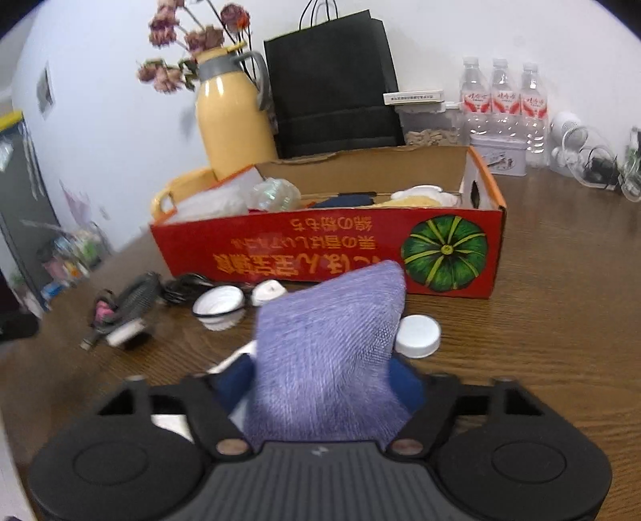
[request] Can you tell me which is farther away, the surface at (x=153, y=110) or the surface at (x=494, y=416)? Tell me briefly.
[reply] The surface at (x=153, y=110).
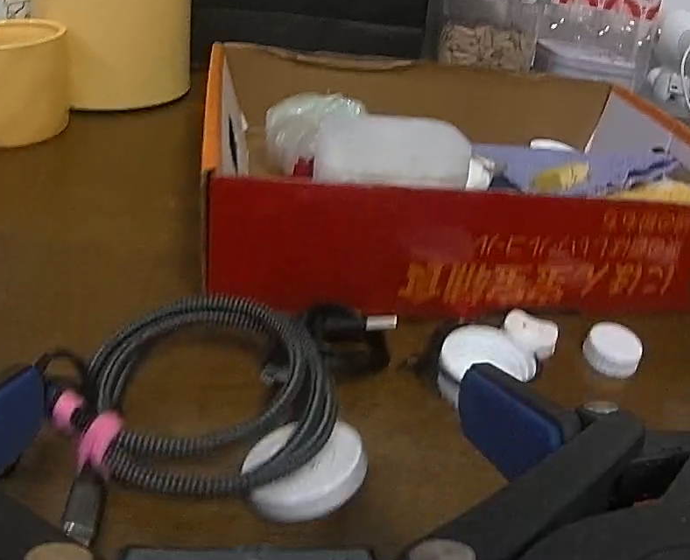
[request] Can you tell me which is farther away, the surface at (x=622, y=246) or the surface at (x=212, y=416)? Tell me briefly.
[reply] The surface at (x=622, y=246).
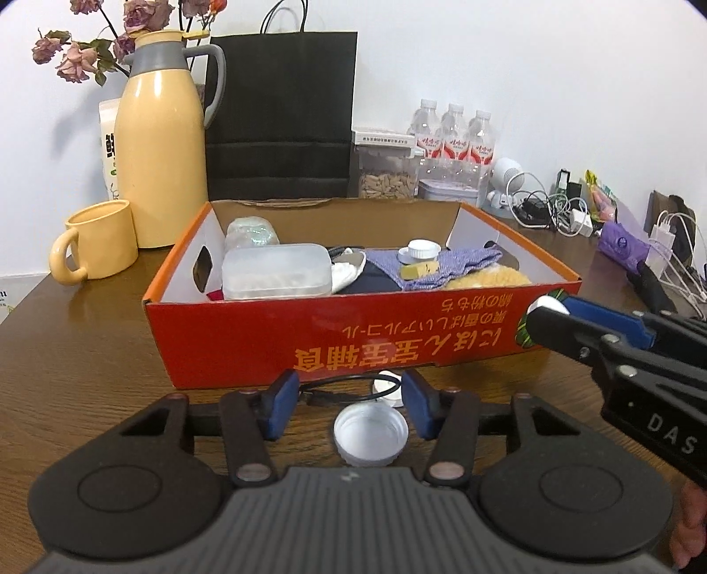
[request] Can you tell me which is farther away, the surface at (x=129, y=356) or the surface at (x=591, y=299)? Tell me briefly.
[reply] The surface at (x=591, y=299).
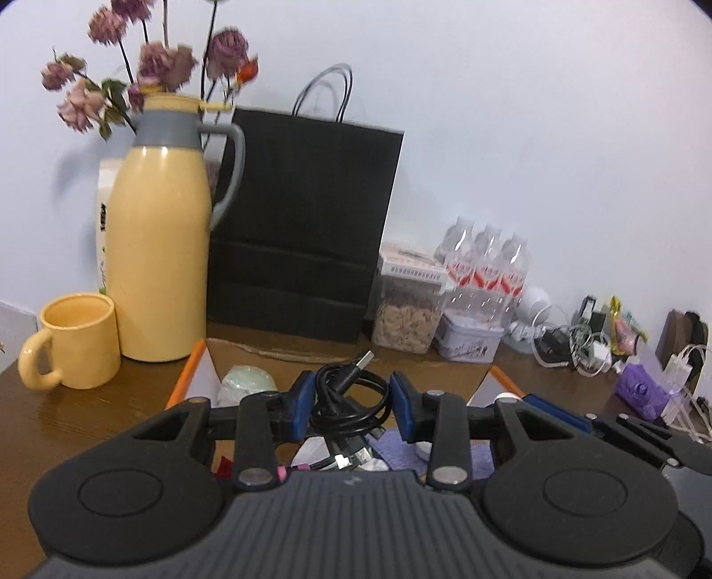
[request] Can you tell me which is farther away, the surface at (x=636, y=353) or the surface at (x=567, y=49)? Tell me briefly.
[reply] The surface at (x=636, y=353).
